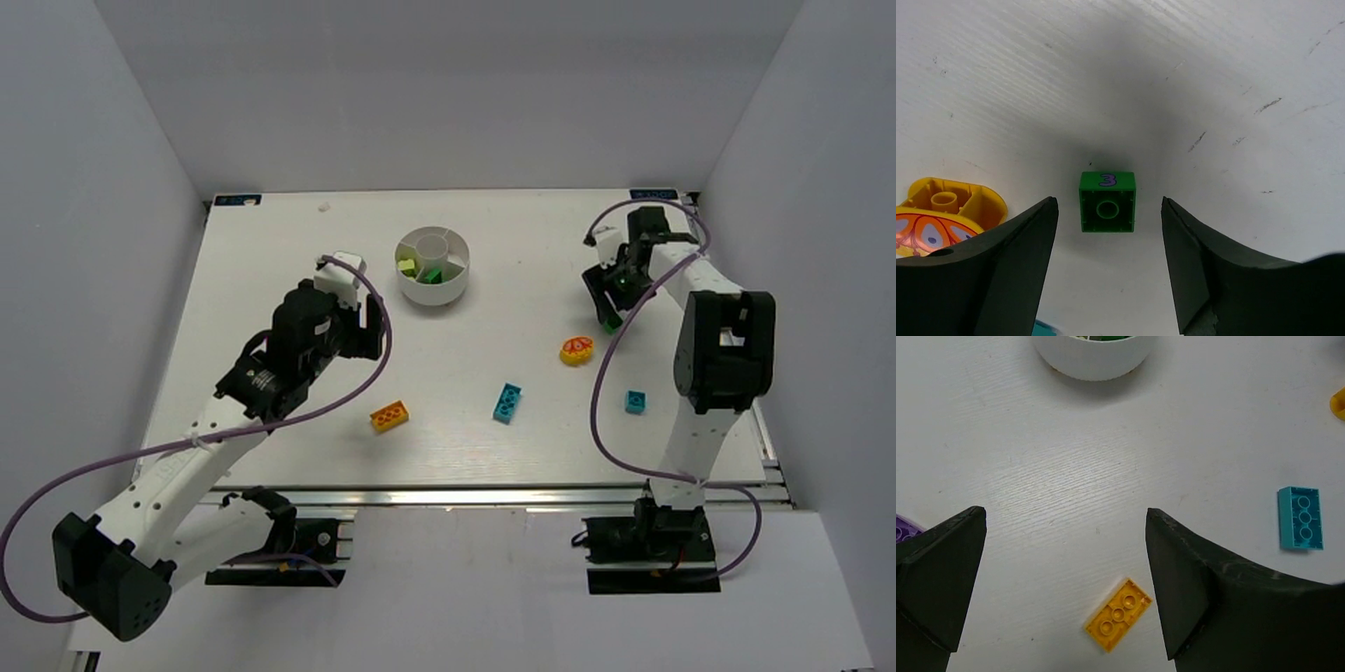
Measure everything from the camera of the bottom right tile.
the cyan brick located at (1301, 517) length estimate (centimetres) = 7
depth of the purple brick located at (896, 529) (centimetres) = 33
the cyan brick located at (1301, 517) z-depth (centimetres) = 35
